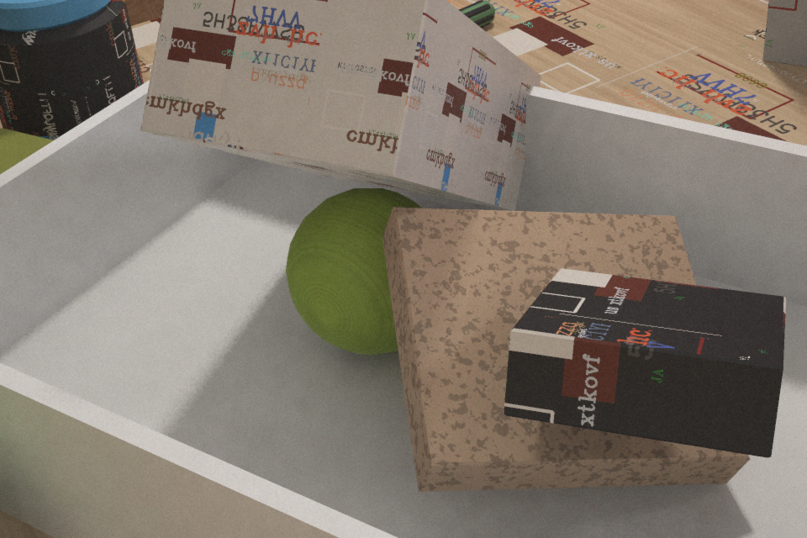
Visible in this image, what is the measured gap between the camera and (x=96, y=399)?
51.6 centimetres

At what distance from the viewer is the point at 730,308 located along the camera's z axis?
399 mm

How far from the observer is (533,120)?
0.556 meters

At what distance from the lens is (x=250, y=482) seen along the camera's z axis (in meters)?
0.369

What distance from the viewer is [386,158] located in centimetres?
41.0

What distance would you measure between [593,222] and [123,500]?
20.4cm

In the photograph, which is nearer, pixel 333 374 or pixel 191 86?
pixel 191 86

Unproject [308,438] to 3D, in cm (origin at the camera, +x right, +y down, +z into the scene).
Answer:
(-3.7, 6.6, 48.7)

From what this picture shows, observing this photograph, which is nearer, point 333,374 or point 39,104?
point 333,374

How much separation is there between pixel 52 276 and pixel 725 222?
0.976 feet

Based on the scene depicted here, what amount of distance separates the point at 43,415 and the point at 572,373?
0.575ft

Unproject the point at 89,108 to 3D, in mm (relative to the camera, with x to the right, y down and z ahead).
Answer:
(-162, -83, 642)

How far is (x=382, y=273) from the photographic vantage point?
0.481 m

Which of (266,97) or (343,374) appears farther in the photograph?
(343,374)

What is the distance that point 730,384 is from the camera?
0.349 m

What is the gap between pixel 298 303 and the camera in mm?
506

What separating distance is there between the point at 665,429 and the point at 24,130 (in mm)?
416

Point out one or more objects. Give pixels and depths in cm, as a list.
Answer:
- box [651,361]: 35.4 cm
